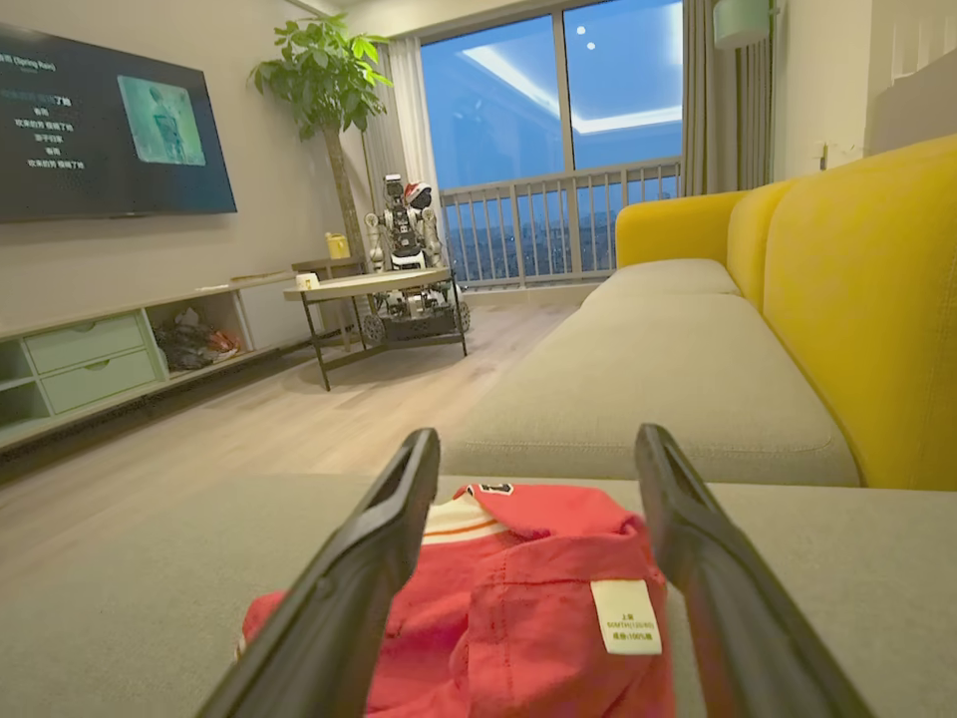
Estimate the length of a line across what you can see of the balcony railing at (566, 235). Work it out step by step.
Actual size: about 75.5 cm
Edges: (558, 174), (573, 281)
Size in pixels = sqrt((573 - 558)^2 + (281 - 174)^2) = 108 px
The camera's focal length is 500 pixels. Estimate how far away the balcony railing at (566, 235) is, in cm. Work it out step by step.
Depth = focal length * actual size / size in pixels = 500 * 75.5 / 108 = 349.5 cm
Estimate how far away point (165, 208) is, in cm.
221.5
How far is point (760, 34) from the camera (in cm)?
252.1
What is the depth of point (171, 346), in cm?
221.8
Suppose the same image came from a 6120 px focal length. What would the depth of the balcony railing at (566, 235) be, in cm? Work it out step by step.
Depth = focal length * actual size / size in pixels = 6120 * 75.5 / 108 = 4278.3 cm
